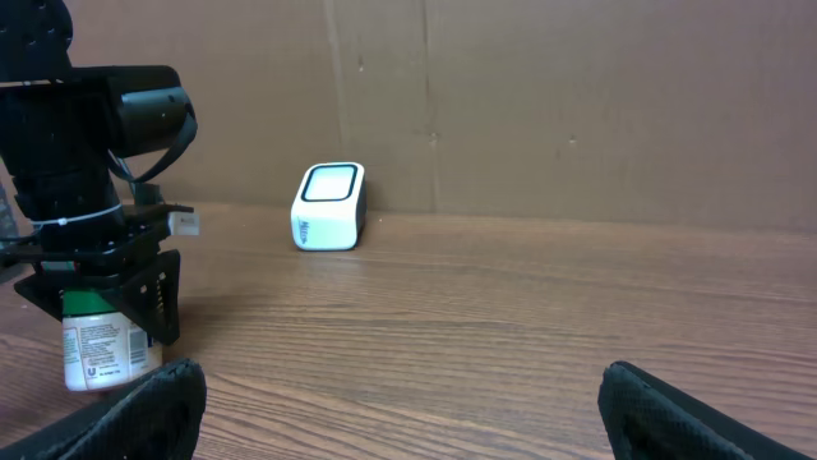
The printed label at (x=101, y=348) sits 12.8 in from the gripper's fingertips.
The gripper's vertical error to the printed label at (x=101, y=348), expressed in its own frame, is 5.6 in down.
